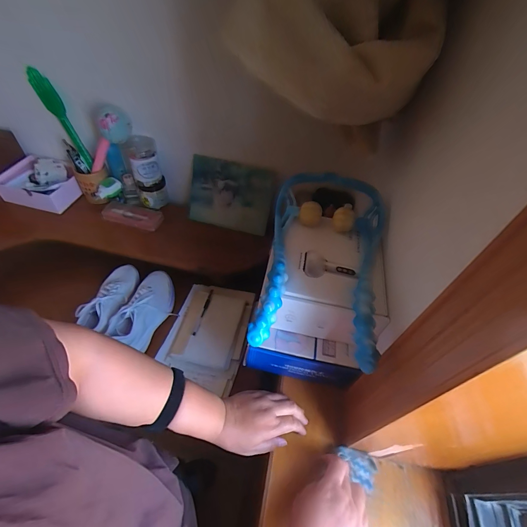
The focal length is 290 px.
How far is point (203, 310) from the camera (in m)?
0.786
